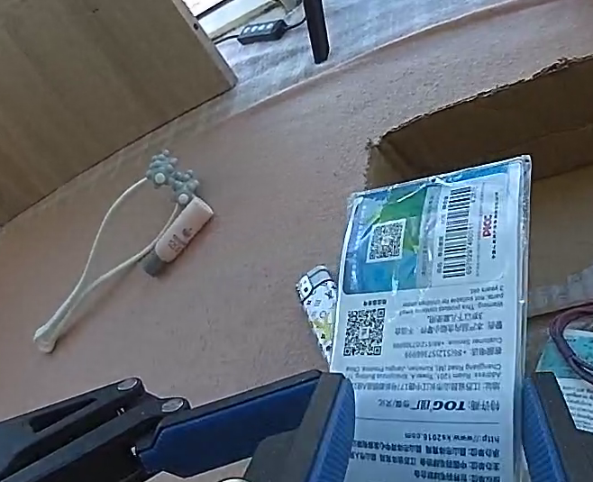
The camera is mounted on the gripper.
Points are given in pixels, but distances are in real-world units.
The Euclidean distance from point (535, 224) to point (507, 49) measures 0.153 m.
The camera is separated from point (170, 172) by 0.451 m.
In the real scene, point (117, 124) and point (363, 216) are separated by 0.535 m, point to point.
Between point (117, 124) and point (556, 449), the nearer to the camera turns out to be point (556, 449).
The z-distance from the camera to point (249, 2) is 0.624 m.
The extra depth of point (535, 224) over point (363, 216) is 0.095 m.
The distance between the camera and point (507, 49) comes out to 0.344 m.
